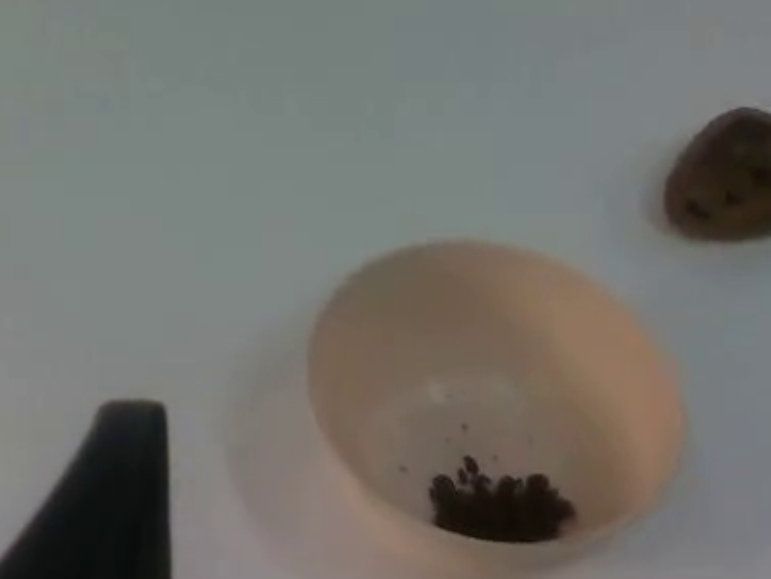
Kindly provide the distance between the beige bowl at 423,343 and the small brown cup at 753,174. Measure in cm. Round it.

around 22 centimetres

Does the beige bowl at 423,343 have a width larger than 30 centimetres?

no

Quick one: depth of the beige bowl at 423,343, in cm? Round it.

around 55 centimetres

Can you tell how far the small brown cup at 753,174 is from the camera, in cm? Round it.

around 64 centimetres

